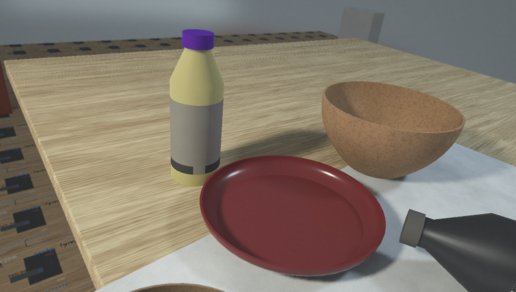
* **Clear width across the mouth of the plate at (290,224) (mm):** 171
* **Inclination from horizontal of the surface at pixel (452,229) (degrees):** 36
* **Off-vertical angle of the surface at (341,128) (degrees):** 11
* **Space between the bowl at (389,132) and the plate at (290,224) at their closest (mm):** 25
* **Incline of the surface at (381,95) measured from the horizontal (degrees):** 80
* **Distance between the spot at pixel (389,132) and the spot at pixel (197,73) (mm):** 200
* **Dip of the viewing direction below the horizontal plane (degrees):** 28
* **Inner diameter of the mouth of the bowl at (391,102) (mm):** 159
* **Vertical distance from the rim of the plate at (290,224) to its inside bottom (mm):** 17
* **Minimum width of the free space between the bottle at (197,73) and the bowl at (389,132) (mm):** 123
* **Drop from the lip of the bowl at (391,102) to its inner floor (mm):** 77
